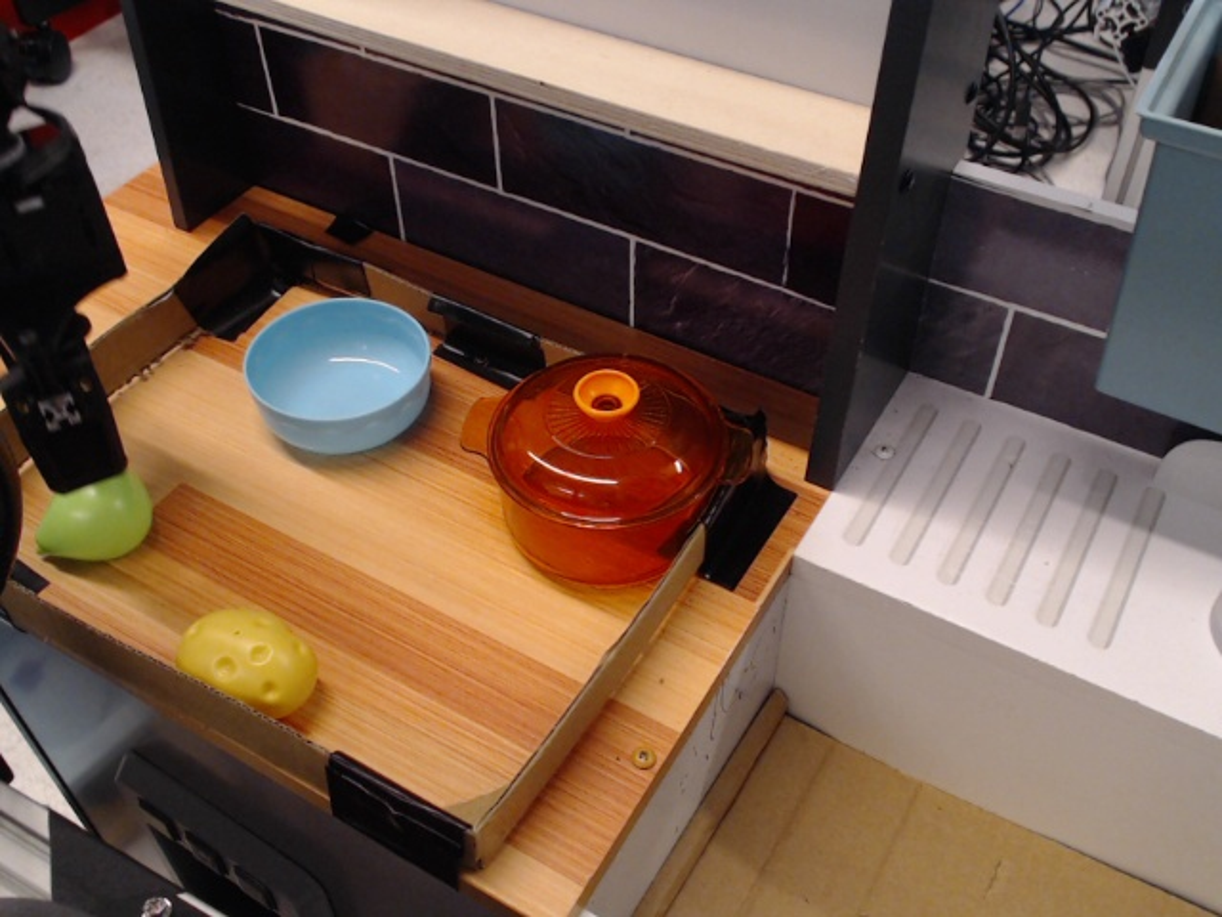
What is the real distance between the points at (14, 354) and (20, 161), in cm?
6.0
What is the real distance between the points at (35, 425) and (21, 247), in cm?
5.6
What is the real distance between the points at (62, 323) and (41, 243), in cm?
2.9
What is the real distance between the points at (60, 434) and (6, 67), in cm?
11.6
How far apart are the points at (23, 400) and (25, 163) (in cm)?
7.3
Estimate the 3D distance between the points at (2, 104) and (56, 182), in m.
0.026
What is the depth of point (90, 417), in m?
0.380
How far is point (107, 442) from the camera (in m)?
0.391
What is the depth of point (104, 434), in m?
0.395
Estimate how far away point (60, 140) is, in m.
0.365
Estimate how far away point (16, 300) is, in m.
0.375
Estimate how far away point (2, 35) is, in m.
0.359
